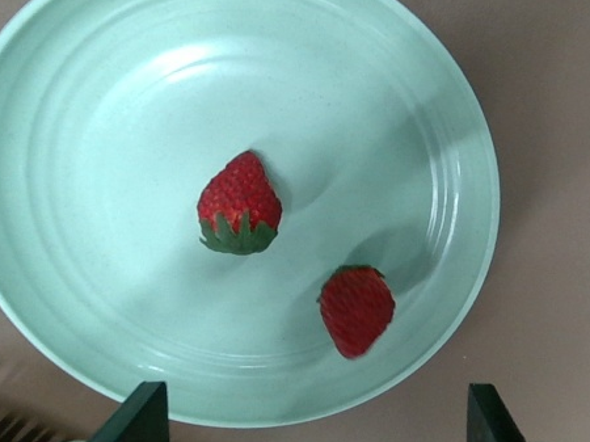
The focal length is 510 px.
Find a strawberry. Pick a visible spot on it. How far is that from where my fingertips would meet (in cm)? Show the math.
Where the fingertips would meet: pixel (319, 394), depth: about 16.4 cm
Strawberry: pixel (237, 209), depth: about 18.3 cm
Forward = object depth - fingertip depth = 18.3 - 16.4 = 1.9 cm
Right of the fingertips: about -3.0 cm
Down from the fingertips: about -6.0 cm
Distance = sqrt(forward^2 + right^2 + down^2) = sqrt(1.9^2 + (-3.0)^2 + (-6.0)^2) = 7.0 cm
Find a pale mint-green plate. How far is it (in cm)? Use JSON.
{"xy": [171, 58], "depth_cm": 18.5}
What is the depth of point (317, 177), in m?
0.207
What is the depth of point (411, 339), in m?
0.224
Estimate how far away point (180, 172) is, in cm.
20.3
